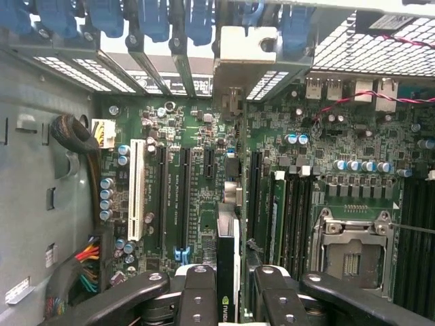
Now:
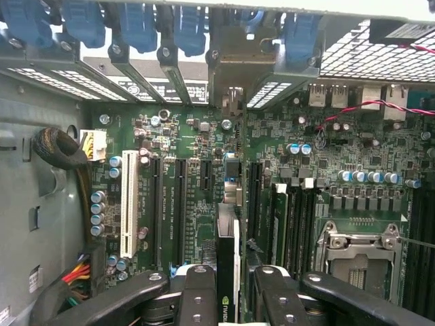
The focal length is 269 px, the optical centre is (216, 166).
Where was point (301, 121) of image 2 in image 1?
[298, 112]
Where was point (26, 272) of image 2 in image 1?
[43, 247]
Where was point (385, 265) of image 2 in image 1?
[378, 250]
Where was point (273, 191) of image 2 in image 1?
[272, 178]
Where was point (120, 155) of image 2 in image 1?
[128, 144]
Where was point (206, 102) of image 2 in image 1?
[210, 94]
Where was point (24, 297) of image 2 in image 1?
[42, 271]
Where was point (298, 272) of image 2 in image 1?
[296, 256]
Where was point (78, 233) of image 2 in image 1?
[88, 217]
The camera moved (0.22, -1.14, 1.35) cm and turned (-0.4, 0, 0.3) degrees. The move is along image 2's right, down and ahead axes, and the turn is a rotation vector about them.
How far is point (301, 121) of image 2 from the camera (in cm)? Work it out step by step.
In image 1: (298, 112)
Lens distortion: small
Corrected for the turn = (298, 112) rotated by (0.4, 0, -0.3) degrees = (298, 110)
Shift in y = 110 − 121 = -11 px
Pixels from centre = 110 − 166 = -56 px
Depth = (focal length × move down − pixels from centre × move ahead) / shift = (269 × (-1.14) − (-56) × 1.35) / (-11) = (-306.66 − (-75.6)) / (-11) = -231.06 / (-11) = 21.0 cm
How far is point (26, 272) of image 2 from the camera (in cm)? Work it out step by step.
In image 1: (43, 247)
Lens distortion: small
Corrected for the turn = (43, 247) rotated by (0.4, 0, -0.3) degrees = (44, 246)
Shift in y = 246 − 272 = -26 px
Pixels from centre = 246 − 166 = 80 px
Depth = (focal length × move down − pixels from centre × move ahead) / shift = (269 × (-1.14) − 80 × 1.35) / (-26) = (-306.66 − 108) / (-26) = -414.66 / (-26) = 15.9 cm
